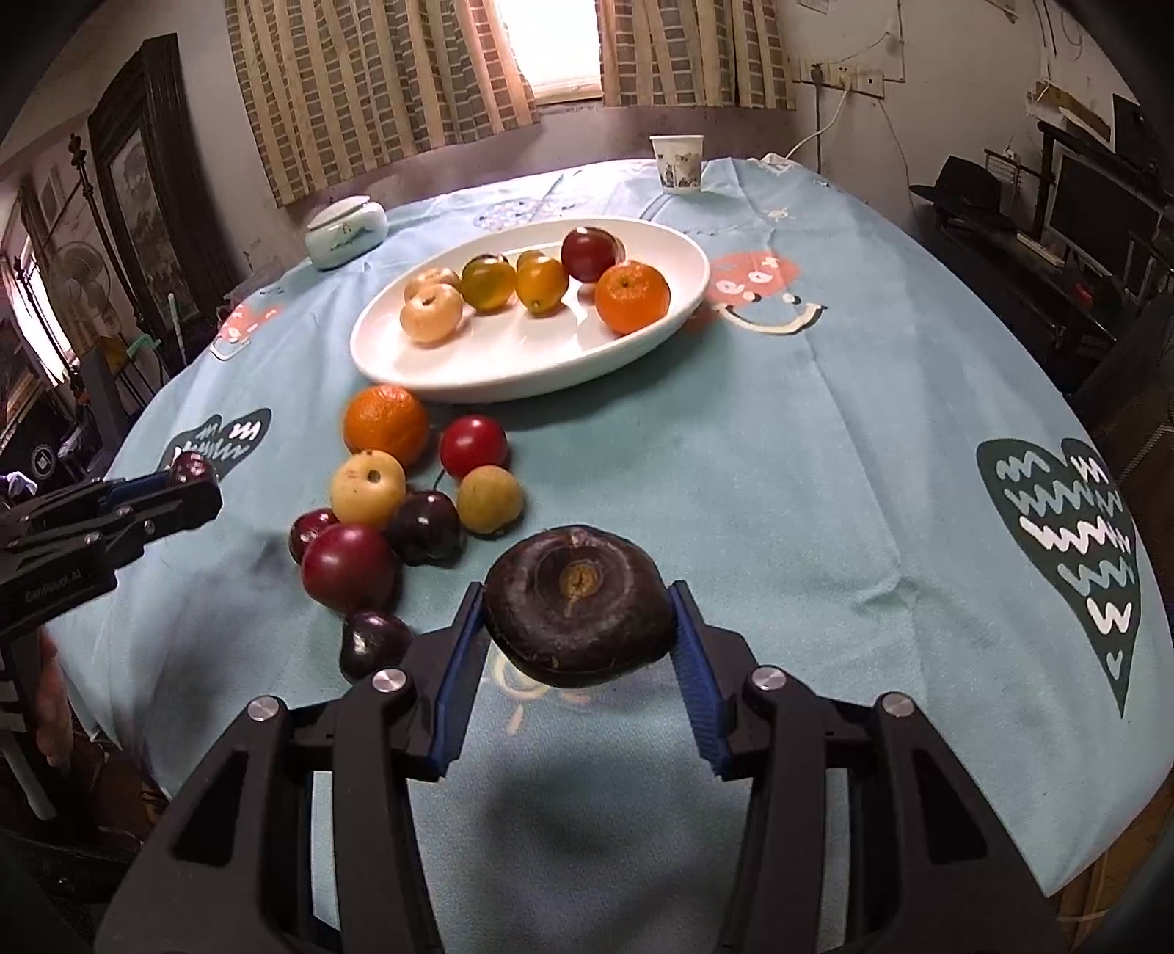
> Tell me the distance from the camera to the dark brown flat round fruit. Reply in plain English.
The depth is 100 millimeters.
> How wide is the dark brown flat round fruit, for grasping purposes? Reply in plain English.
The dark brown flat round fruit: about 43 millimeters.
